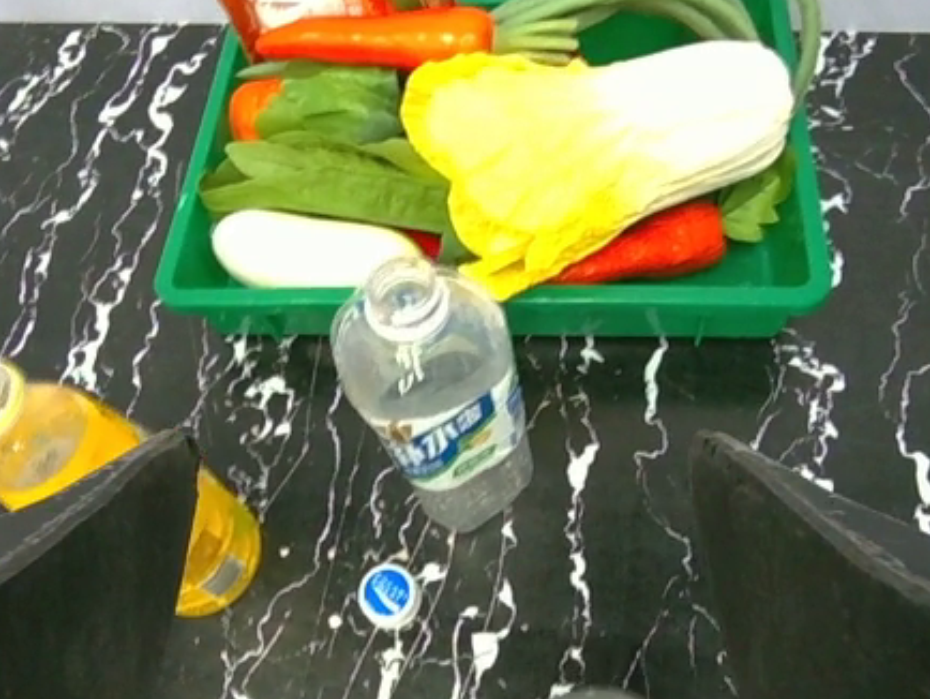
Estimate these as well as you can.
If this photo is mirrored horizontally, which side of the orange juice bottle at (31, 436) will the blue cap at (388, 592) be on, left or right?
left
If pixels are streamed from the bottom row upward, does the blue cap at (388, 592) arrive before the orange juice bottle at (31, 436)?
yes
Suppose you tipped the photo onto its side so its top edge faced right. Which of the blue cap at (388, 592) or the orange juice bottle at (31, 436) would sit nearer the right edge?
the orange juice bottle
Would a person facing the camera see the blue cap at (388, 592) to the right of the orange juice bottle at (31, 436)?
no
